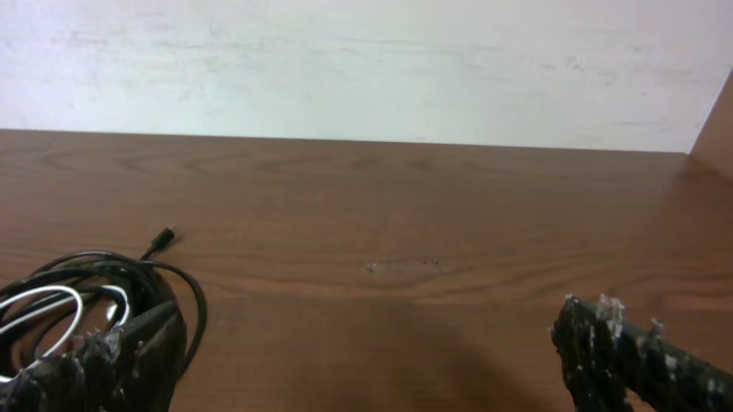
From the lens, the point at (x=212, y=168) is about 514mm away.
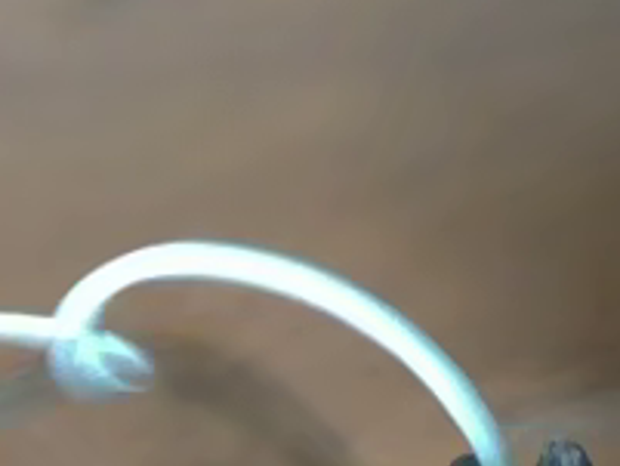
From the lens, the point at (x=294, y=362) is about 346mm away.
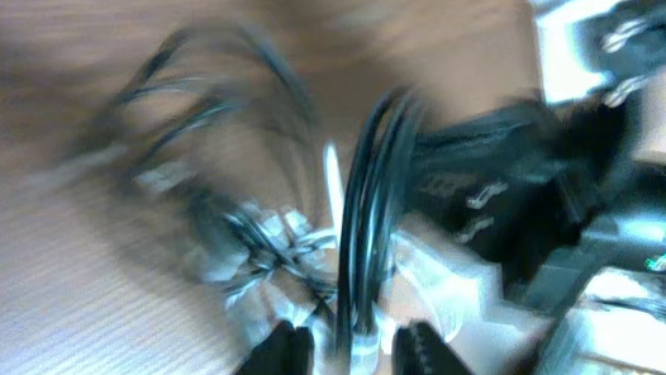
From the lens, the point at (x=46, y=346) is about 205mm away.
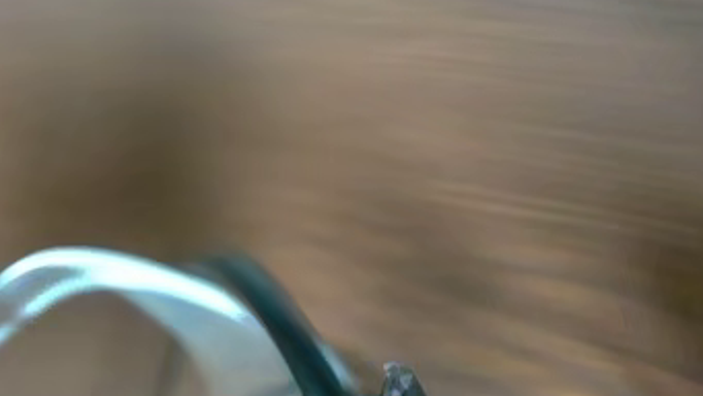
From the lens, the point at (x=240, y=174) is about 355mm away.
